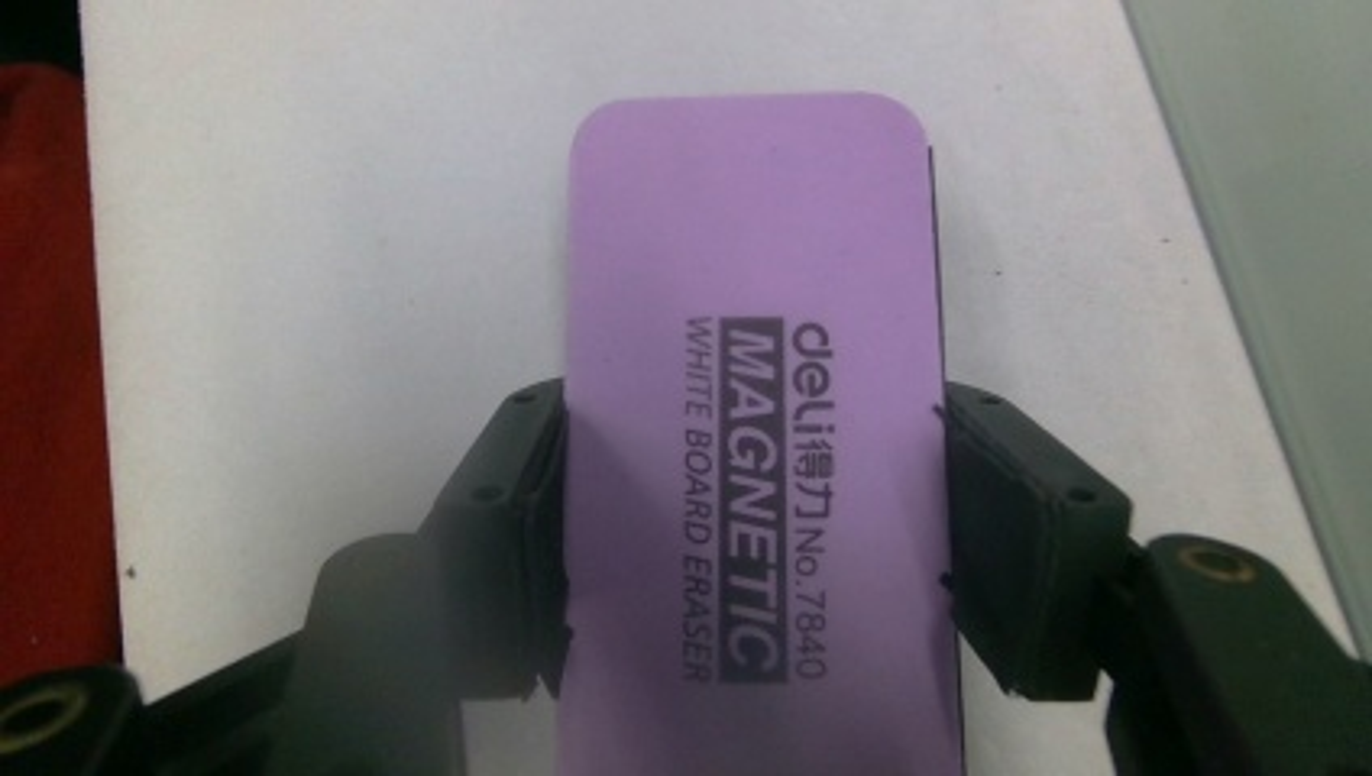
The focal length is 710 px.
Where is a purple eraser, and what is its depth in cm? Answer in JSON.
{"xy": [765, 661], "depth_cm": 7.7}
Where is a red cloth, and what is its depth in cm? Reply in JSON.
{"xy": [59, 583], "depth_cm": 18.1}
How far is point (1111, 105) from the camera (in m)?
0.128
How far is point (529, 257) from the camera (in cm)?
12.7
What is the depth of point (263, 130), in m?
0.134
